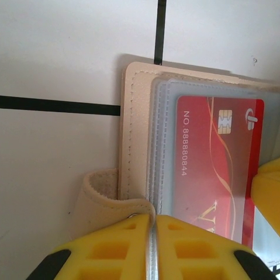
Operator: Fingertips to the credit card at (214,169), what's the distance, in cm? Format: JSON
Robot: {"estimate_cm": 3.8}
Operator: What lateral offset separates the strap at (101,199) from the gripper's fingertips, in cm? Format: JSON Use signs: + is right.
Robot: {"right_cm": -1.8}
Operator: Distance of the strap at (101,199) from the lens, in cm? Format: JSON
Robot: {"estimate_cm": 7.9}
